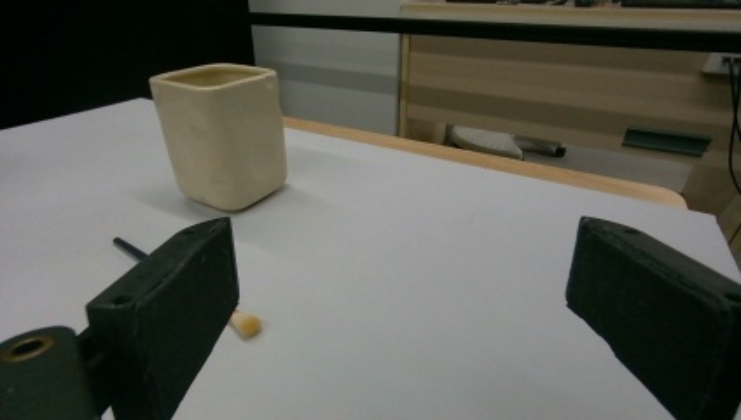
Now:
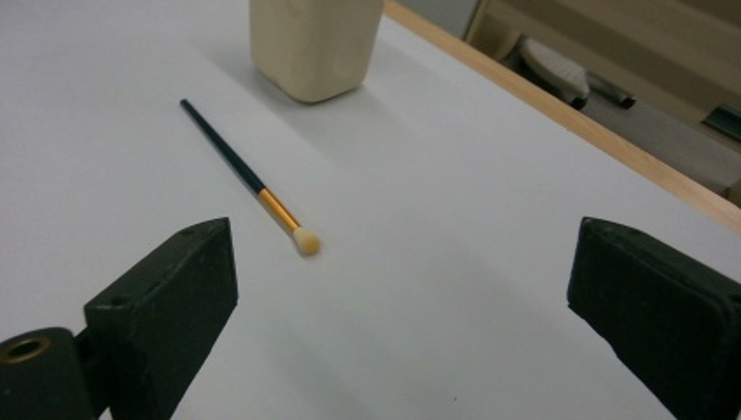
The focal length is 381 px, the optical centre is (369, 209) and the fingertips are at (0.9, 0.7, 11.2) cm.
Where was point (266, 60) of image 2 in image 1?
[191, 186]
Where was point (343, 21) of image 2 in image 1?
[245, 131]
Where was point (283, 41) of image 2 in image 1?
[199, 162]
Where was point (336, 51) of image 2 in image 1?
[248, 157]
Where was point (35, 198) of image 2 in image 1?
out of view
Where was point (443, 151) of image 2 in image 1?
[375, 214]
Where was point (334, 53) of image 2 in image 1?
[247, 159]
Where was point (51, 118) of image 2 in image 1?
out of view
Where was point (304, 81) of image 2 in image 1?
[226, 190]
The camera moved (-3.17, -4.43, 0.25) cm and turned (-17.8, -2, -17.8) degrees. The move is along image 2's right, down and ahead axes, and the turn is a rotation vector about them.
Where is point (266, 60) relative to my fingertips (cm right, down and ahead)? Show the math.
In image 1: (191, 186)
Lens distortion: small
With the camera's turn undone = (191, 186) rotated by (17.8, 2, 17.8) degrees = (227, 6)
Shift in y = 6 - 60 = -54 px
Pixels from centre = 6 - 209 = -203 px
Depth = (focal length * move down - pixels from centre * move ahead) / shift = (381 * (-4.43) - (-203) * 0.25) / (-54) = (-1687.83 - (-50.75)) / (-54) = -1637.08 / (-54) = 30.3 cm
Right of the camera = (x - centre x) * depth / focal length = (266 - 369) * 30.3 / 381 = -8.2 cm
Down from the camera = (y - centre y) * depth / focal length = (60 - 209) * 30.3 / 381 = -11.8 cm
Offset = (right, down, depth) - fingertips = (-8.2, -11.8, 30.3) - (0.9, 0.7, 11.2) = (-9.1, -12.5, 19.1) cm
Between the fingers? no
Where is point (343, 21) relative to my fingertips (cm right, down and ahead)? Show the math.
In image 1: (245, 131)
Lens distortion: small
With the camera's turn undone = (245, 131) rotated by (17.8, 2, 17.8) degrees = (297, -41)
Shift in y = -41 - 21 = -62 px
Pixels from centre = -41 - 209 = -250 px
Depth = (focal length * move down - pixels from centre * move ahead) / shift = (381 * (-4.43) - (-250) * 0.25) / (-62) = (-1687.83 - (-62.5)) / (-62) = -1625.33 / (-62) = 26.2 cm
Right of the camera = (x - centre x) * depth / focal length = (343 - 369) * 26.2 / 381 = -1.8 cm
Down from the camera = (y - centre y) * depth / focal length = (21 - 209) * 26.2 / 381 = -12.9 cm
Offset = (right, down, depth) - fingertips = (-1.8, -12.9, 26.2) - (0.9, 0.7, 11.2) = (-2.7, -13.6, 15.0) cm
Between the fingers? no
